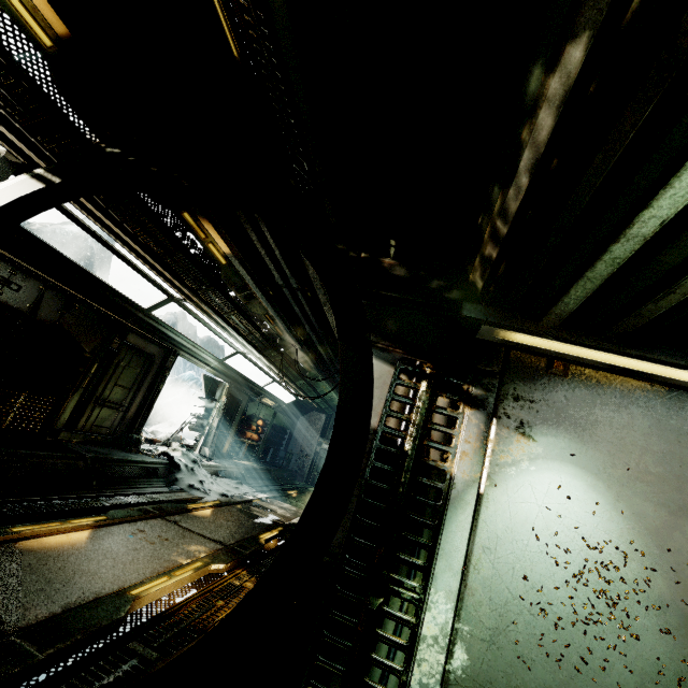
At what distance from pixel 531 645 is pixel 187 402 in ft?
88.6

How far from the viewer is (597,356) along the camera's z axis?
233cm

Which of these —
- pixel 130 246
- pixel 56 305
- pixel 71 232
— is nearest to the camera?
pixel 130 246

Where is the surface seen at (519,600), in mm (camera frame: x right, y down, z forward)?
(1044, 1523, 2043)

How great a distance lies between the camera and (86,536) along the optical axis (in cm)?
447

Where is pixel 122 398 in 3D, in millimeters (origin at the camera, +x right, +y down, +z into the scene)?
(-5374, 1314, 8328)

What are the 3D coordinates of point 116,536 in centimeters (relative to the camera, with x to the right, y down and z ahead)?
(-315, 268, 477)

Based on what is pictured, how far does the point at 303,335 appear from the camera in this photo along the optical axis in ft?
30.5

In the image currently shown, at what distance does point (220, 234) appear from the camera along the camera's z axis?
5867 millimetres

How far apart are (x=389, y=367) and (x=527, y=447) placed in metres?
1.08

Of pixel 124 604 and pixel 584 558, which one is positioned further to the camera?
pixel 124 604

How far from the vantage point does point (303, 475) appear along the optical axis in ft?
64.8

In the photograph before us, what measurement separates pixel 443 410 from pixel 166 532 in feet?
17.5

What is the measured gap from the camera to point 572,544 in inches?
82.8

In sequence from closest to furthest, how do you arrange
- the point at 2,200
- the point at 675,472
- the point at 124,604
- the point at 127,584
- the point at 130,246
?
the point at 675,472
the point at 124,604
the point at 127,584
the point at 2,200
the point at 130,246

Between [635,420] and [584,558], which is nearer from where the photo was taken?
[584,558]

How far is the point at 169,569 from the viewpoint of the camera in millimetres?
4387

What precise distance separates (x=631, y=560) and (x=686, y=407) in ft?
3.47

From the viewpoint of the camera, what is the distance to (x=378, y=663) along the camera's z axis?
6.66ft

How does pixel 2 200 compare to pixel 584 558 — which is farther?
pixel 2 200

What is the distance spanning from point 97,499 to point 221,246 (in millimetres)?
4855

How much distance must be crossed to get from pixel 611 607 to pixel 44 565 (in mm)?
4923

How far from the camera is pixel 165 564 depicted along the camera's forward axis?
14.6 ft
